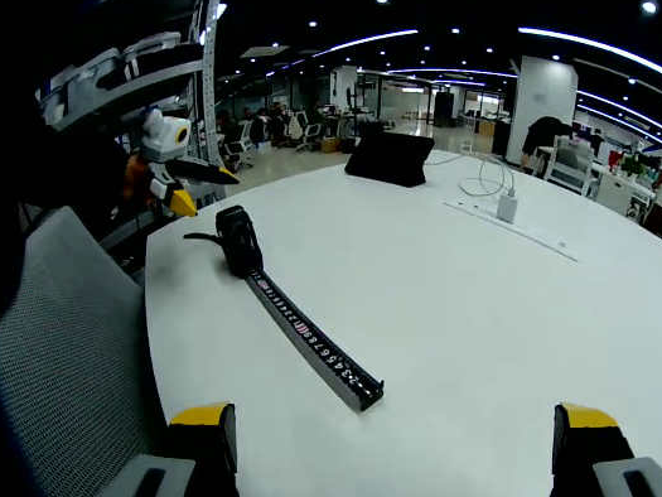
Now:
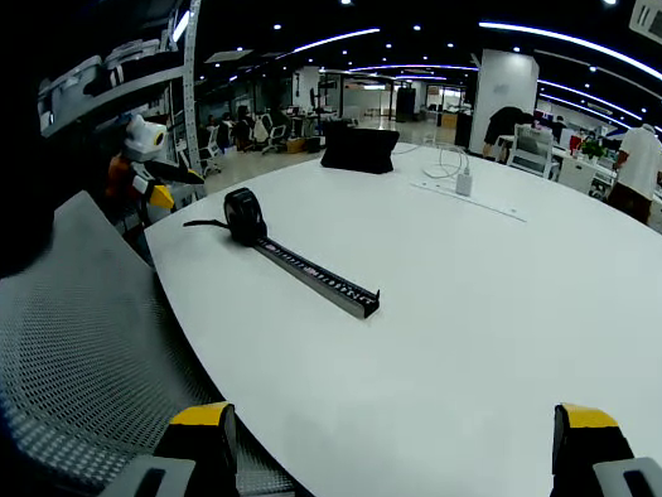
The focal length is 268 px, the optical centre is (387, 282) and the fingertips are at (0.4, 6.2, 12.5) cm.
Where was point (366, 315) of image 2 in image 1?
[363, 408]
